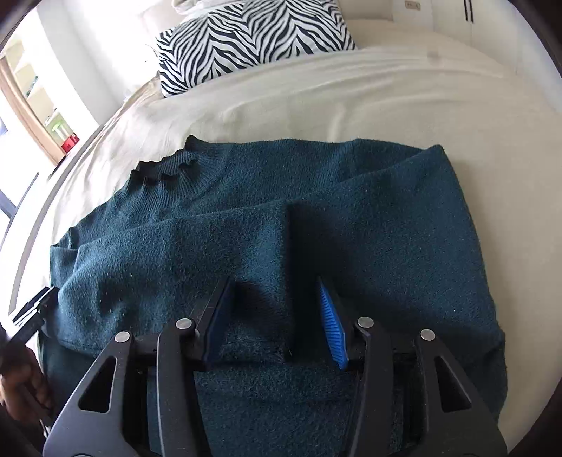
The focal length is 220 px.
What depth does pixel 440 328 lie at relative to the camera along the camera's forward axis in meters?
0.078

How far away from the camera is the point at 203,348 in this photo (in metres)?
0.063

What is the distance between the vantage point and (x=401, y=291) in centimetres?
9.6

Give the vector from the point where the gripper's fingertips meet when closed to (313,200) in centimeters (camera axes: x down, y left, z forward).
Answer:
(-5.3, -2.3, 0.6)

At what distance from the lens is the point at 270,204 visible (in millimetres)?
127

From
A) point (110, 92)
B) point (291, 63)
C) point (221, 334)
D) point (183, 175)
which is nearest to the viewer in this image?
point (221, 334)

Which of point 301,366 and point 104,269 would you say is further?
point 104,269

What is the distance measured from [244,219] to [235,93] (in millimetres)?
266

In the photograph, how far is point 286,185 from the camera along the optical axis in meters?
0.152

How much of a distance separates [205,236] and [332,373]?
3.99 inches

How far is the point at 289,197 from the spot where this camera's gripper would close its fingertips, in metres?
0.059

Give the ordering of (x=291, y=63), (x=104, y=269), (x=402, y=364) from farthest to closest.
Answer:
(x=291, y=63)
(x=104, y=269)
(x=402, y=364)

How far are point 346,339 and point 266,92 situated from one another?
298mm

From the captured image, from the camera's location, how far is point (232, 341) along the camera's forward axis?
95 millimetres

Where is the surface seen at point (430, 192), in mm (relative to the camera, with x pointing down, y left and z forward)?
(-23, -103, 117)

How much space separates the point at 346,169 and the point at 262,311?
10.8cm

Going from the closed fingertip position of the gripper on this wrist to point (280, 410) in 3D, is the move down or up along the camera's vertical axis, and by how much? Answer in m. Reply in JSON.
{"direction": "down", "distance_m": 0.051}

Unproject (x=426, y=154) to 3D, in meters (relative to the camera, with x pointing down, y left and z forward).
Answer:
(-0.053, -0.112, 0.127)

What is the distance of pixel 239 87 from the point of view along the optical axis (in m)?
0.308

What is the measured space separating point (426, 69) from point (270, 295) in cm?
41.4

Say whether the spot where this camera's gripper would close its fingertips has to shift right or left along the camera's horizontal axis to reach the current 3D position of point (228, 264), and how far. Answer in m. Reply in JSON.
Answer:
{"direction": "left", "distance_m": 0.027}

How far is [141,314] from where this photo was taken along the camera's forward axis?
0.114 metres

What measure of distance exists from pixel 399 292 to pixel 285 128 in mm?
164

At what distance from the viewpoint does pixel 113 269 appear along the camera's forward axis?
0.127 meters

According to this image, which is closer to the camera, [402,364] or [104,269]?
[402,364]

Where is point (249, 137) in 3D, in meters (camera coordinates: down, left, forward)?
(-0.083, 0.024, 0.192)

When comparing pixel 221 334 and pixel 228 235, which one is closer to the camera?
pixel 221 334
